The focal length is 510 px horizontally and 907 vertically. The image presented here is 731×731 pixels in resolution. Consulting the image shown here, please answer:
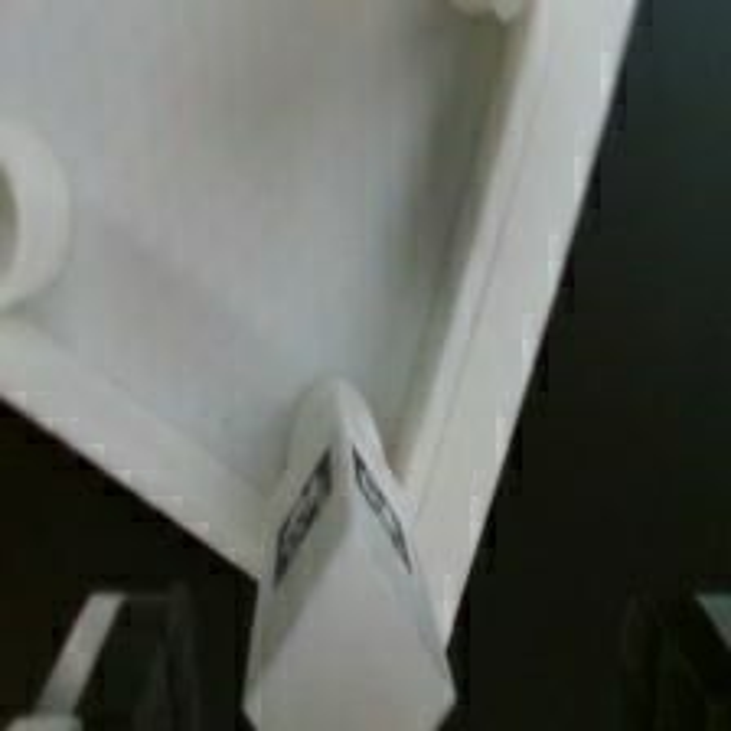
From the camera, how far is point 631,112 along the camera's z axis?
0.19 m

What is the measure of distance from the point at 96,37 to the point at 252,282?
6.6 centimetres

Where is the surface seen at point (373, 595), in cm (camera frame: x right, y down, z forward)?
(0.1, 2.6, 10.2)

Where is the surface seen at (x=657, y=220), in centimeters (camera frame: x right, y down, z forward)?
(10.8, -3.0, 19.5)

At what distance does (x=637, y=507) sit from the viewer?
20.9 centimetres

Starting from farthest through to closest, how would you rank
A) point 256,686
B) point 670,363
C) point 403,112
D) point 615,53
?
point 670,363, point 403,112, point 615,53, point 256,686

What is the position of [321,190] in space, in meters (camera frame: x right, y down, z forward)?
(-0.017, -0.033, 0.181)

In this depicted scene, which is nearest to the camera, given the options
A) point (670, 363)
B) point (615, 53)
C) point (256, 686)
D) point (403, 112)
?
point (256, 686)

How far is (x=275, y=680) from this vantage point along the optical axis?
0.10 meters

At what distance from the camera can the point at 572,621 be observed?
0.698ft

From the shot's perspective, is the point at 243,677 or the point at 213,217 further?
the point at 243,677

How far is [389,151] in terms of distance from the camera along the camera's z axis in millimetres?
181

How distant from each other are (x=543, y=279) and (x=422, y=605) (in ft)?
0.26

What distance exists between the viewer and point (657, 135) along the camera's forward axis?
0.19 m

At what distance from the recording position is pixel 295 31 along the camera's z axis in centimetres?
17.4

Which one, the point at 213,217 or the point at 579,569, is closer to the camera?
the point at 213,217

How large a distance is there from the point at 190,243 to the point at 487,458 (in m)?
0.11

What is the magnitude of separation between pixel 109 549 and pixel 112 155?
80mm

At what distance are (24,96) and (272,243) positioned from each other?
0.271 ft

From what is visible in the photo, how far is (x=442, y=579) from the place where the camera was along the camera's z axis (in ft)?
0.57

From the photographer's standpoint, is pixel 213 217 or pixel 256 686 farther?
pixel 213 217

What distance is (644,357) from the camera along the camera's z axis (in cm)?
20.2

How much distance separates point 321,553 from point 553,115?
107mm
